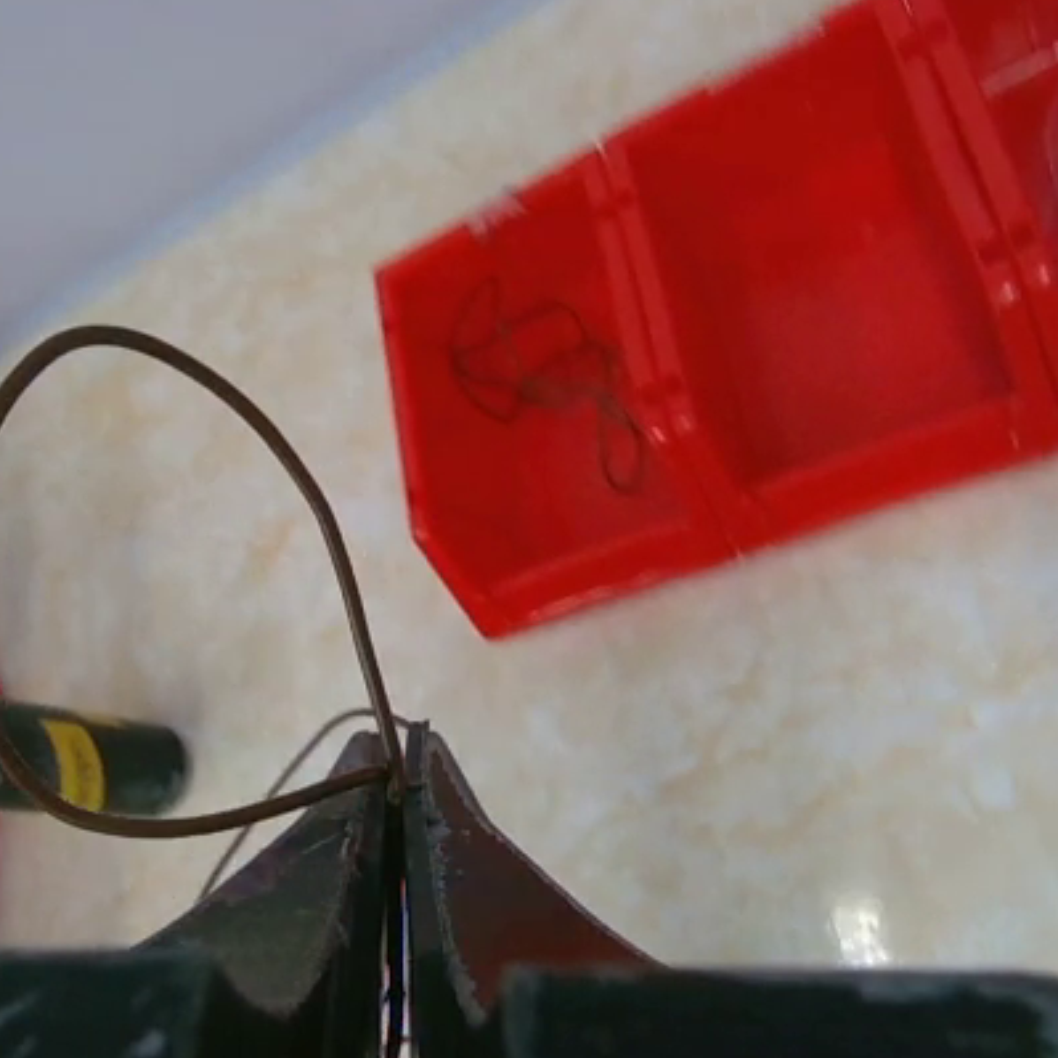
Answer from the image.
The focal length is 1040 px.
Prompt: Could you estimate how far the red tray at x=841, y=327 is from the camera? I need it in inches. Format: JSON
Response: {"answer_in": 17.3}

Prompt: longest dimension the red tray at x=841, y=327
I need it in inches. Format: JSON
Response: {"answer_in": 7.0}

